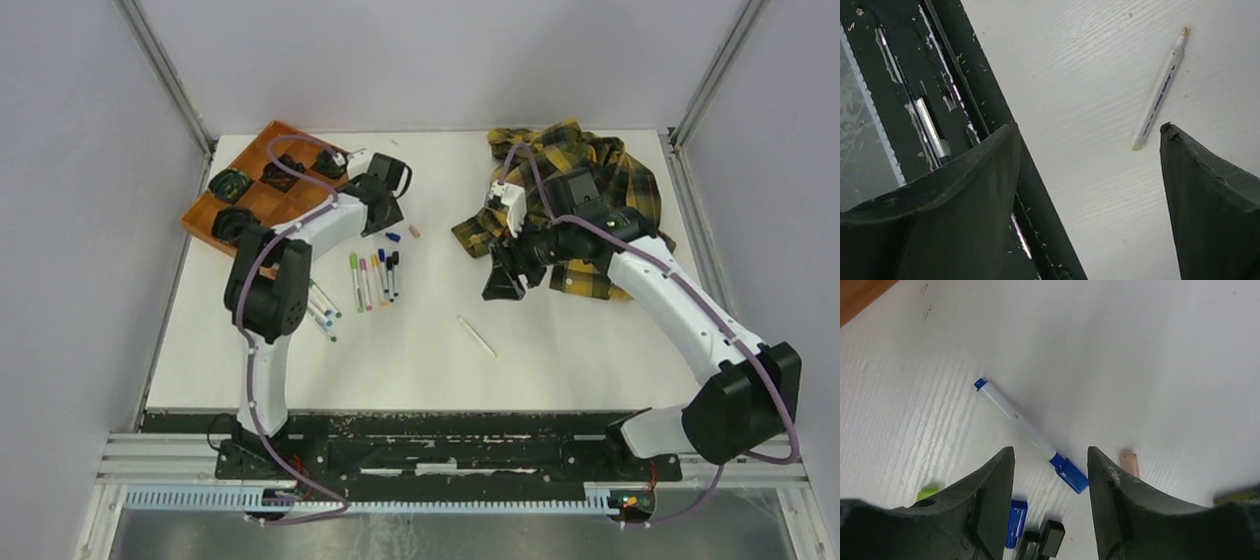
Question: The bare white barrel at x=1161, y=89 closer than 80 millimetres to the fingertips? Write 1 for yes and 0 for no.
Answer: 0

